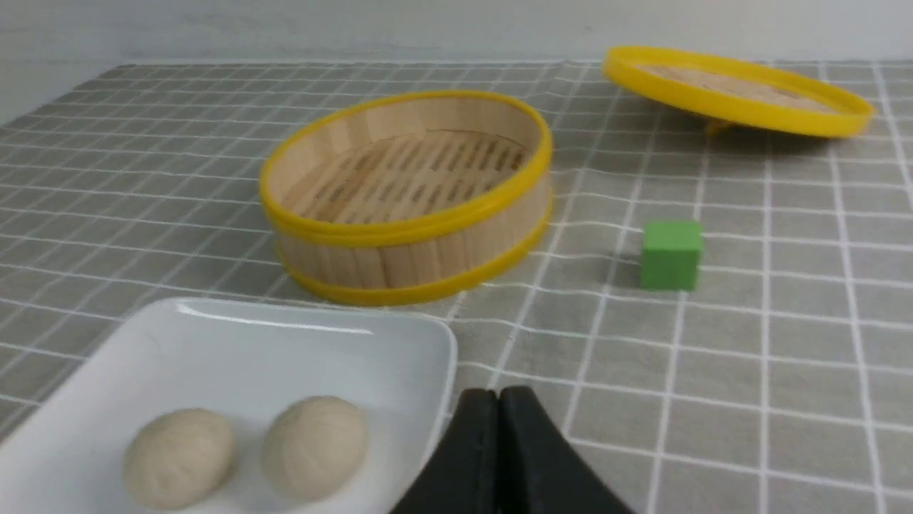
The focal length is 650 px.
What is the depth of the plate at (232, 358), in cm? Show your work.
True size ≈ 23.8 cm
Edge pixels: (44, 406), (446, 406)
Apparent size = 446 - 44 = 402 px
Distance from the camera = focal length * true size / apparent size = 650 * 23.8 / 402 = 38.5 cm
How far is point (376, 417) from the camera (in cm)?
36.4
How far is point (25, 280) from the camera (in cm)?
54.5
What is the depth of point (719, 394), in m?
0.352
